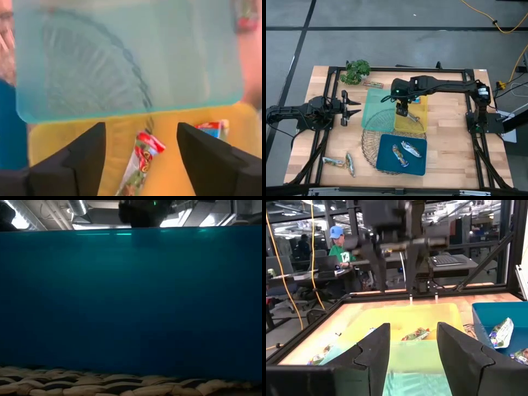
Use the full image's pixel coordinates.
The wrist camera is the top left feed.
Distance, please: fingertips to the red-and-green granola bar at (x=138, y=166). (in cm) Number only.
14.5
